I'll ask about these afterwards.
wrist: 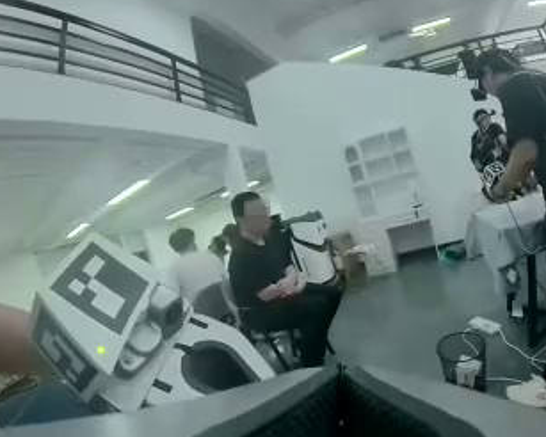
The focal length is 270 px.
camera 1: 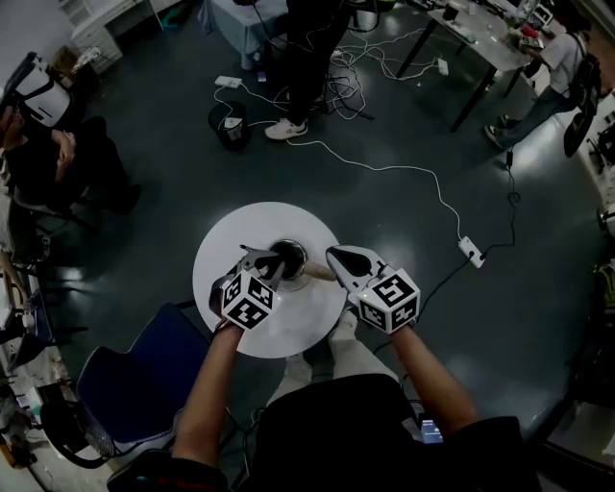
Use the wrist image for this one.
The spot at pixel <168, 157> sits 4.39m from the camera.
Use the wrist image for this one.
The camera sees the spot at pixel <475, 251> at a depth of 1.55m.
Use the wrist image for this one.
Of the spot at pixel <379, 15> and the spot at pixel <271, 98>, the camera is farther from the spot at pixel <379, 15>.
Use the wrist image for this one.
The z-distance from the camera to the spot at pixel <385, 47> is 6.91m.
